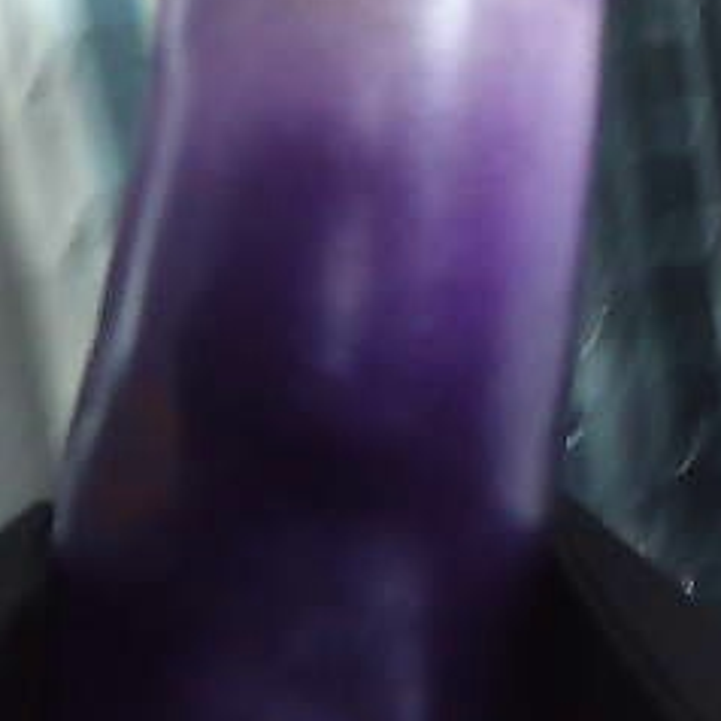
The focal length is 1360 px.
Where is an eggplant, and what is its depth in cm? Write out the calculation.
Position in the image: (340, 404)
Opposite edges: (136, 204), (580, 241)
Apparent size = √((580 - 136)² + (241 - 204)²) = 446 px
Actual size ≈ 3.3 cm
Distance = focal length · actual size / apparent size = 1360 · 3.3 / 446 = 10.1 cm
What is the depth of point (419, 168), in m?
0.10
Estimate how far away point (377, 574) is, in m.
0.09
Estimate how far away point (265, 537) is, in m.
0.09
